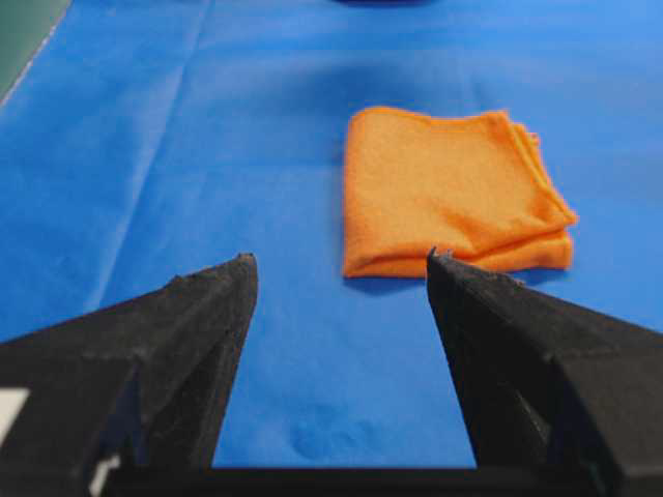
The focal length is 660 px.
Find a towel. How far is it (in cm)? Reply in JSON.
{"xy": [451, 193], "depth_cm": 45.7}
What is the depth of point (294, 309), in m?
0.417
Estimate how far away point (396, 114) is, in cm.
51.6
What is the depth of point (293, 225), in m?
0.472
